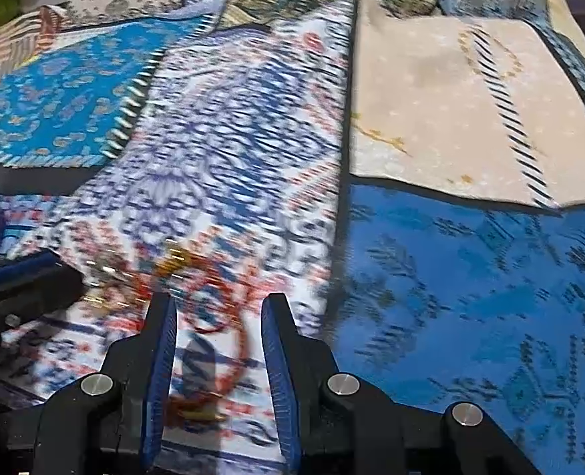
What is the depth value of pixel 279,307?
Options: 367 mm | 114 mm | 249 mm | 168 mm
114 mm

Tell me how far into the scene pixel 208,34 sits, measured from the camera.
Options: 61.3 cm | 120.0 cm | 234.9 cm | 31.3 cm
31.3 cm

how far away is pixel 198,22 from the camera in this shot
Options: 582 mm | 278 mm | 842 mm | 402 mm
402 mm

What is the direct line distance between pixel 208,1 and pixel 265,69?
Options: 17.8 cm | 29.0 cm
29.0 cm

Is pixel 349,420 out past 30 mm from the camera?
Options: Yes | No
Yes

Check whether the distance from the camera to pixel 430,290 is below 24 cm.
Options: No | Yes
Yes

